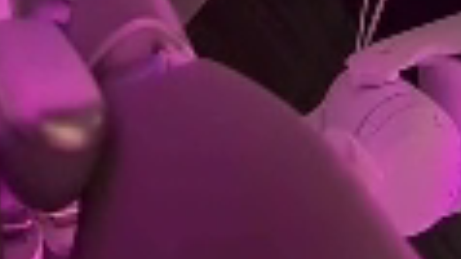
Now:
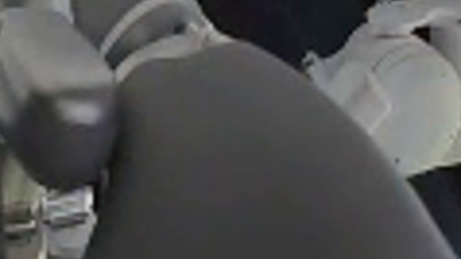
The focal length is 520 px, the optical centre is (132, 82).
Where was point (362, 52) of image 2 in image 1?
[345, 109]
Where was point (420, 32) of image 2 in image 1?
[408, 76]
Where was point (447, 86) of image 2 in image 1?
[443, 137]
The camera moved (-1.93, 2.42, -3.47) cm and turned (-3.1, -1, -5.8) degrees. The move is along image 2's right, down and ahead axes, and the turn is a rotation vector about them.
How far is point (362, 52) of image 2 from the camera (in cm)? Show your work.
In image 1: (345, 109)
Lens distortion: too large to triangulate
Estimated depth ≈ 35.8 cm
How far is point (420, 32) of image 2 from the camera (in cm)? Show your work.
In image 1: (408, 76)
Lens distortion: too large to triangulate
Estimated depth ≈ 35.8 cm
